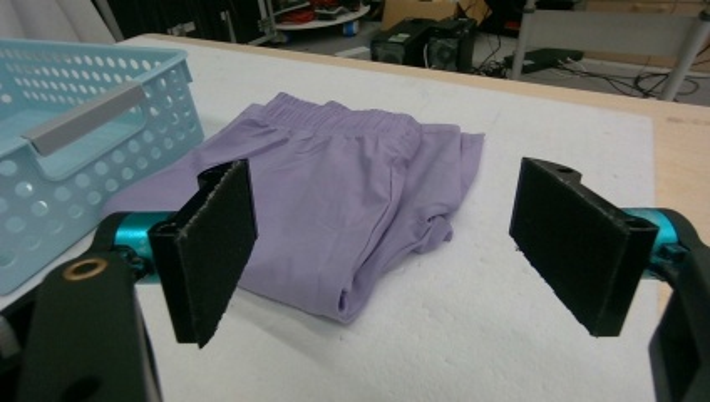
Find the depth of the basket wall at (52, 191). Give it in cm.
Answer: 22.9 centimeters
How far does the spot at (330, 238) lie from the point of view of this shot (cm)?
Answer: 21.3 centimeters
Of the shorts at (342, 191) and the spot at (563, 124), which one is farther from the camera?
Answer: the spot at (563, 124)
What distance separates the spot at (610, 61) from the camera (cm)?
Answer: 200.0 centimeters
Distance between the shorts at (342, 191) and the spot at (71, 106) please
Give it in cm.
Answer: 35.7 centimeters
